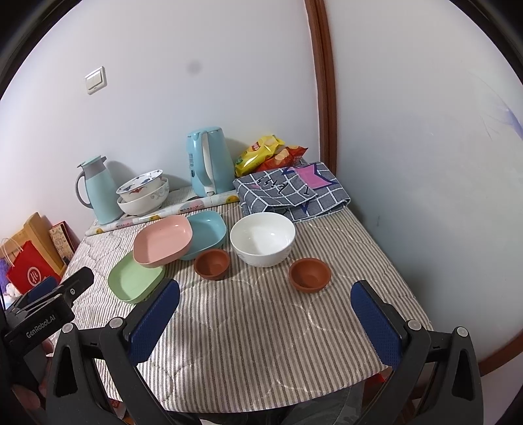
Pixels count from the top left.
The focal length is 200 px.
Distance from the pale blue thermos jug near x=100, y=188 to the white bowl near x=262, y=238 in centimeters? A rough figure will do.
Roughly 58 cm.

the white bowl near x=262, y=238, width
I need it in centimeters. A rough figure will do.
Roughly 12 cm.

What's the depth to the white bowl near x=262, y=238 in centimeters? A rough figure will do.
Roughly 41 cm.

